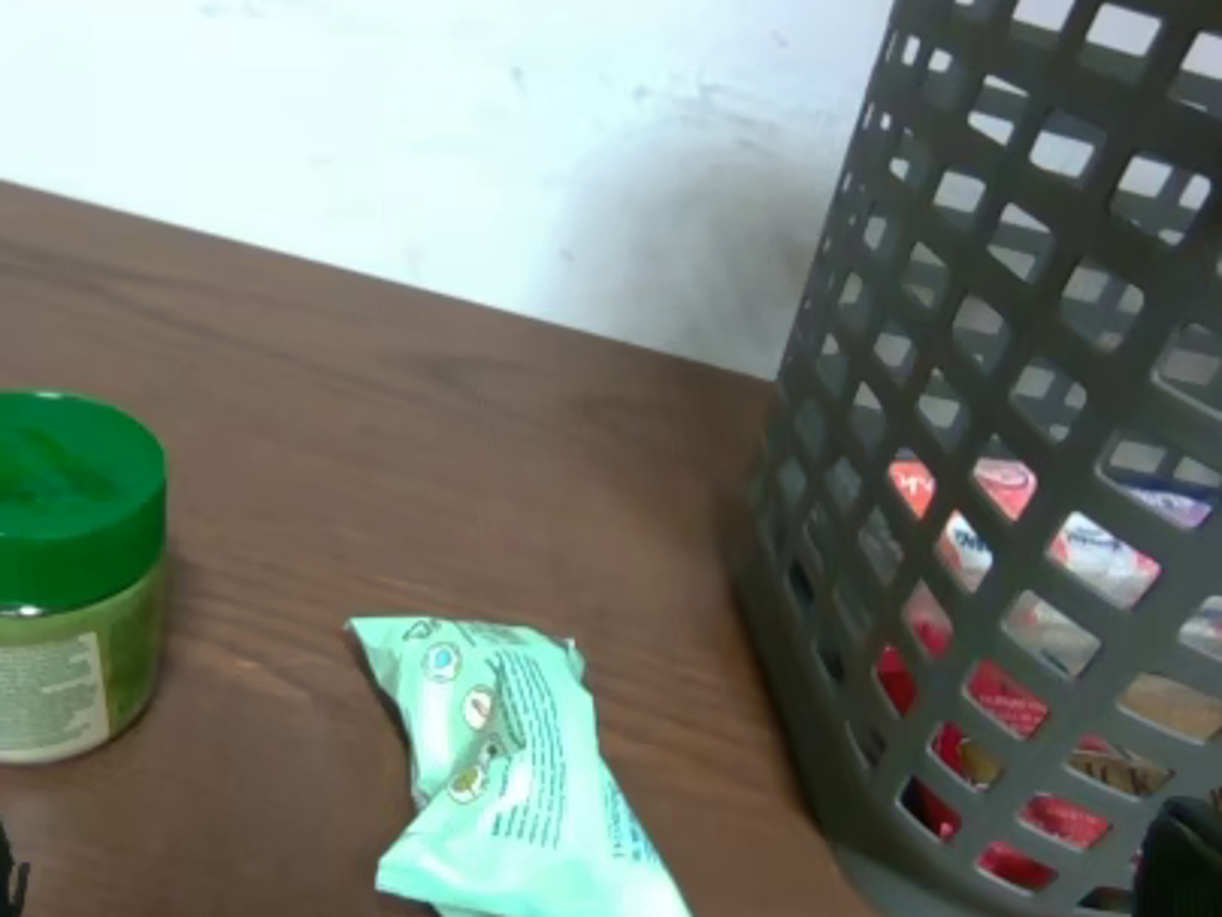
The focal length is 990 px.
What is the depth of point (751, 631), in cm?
40.2
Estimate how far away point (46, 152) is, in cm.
57.8
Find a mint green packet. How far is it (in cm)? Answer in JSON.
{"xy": [521, 848], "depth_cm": 24.0}
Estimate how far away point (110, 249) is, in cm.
54.6
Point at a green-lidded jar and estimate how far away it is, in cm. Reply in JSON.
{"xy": [31, 467], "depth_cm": 24.4}
